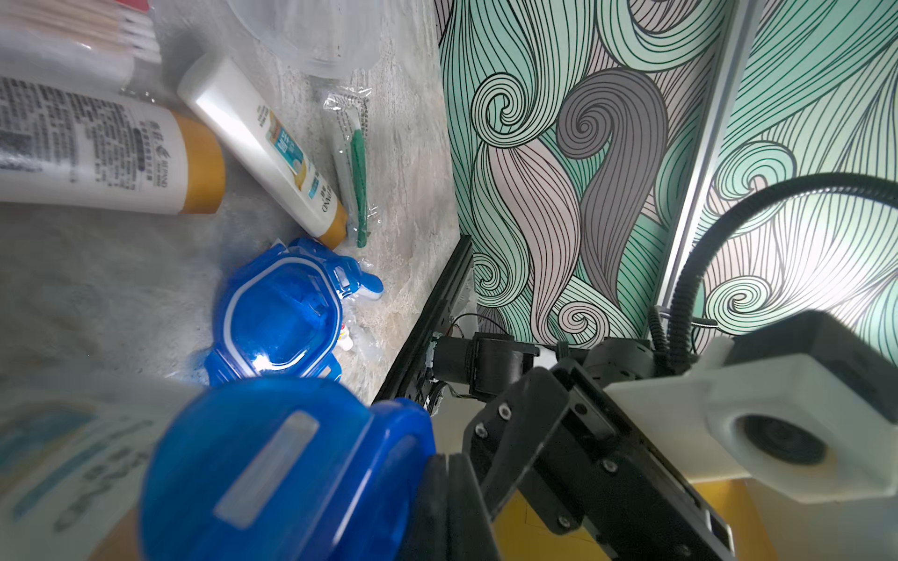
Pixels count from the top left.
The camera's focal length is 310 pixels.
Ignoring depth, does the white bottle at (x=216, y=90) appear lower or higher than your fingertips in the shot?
higher
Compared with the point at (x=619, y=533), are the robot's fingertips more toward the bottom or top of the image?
top
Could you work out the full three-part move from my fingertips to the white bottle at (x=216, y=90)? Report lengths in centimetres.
left by 10.7 cm, up by 9.9 cm, forward by 11.1 cm
